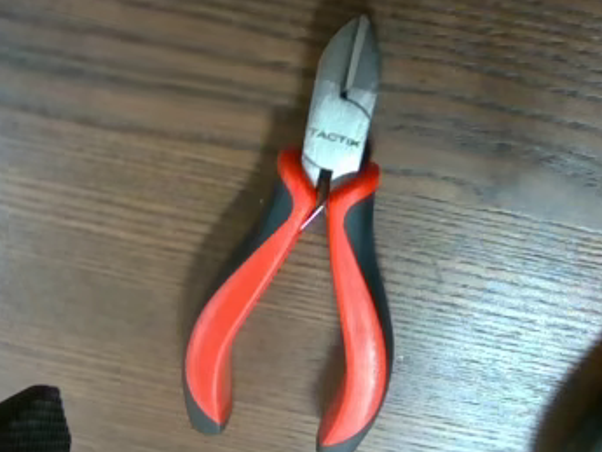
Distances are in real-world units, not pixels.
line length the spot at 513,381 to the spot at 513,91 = 3.0 in
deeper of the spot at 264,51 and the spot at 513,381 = the spot at 513,381
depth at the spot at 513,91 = 4.4 in
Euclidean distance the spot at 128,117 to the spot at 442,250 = 3.1 in
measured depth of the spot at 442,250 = 5.2 in
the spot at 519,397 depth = 5.8 in
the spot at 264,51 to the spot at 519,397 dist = 4.3 in
